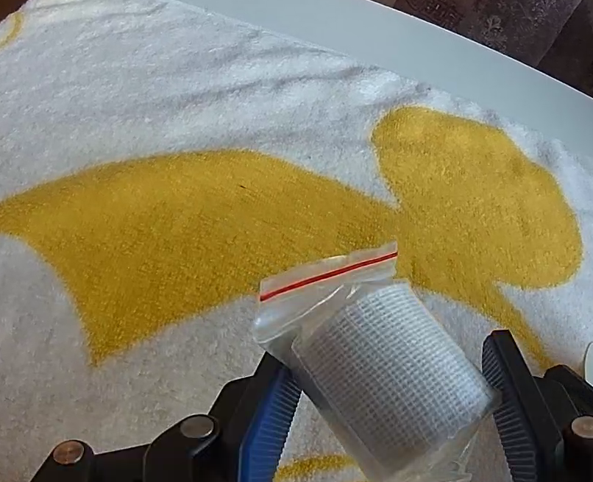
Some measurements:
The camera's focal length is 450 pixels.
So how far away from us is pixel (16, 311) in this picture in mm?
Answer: about 153 millimeters
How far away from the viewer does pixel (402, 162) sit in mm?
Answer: about 253 millimeters
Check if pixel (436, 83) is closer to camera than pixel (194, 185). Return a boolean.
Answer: false
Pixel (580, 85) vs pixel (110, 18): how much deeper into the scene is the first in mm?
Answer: about 460 millimeters
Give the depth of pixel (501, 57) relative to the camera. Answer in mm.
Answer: about 412 millimeters
